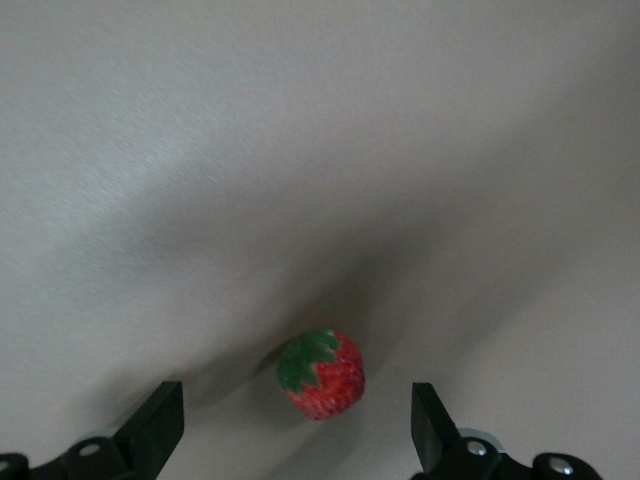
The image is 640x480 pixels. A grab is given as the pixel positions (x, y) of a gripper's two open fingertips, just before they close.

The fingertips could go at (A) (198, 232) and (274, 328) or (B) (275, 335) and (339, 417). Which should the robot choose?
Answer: B

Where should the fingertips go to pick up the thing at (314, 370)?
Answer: [[257, 405], [379, 331]]

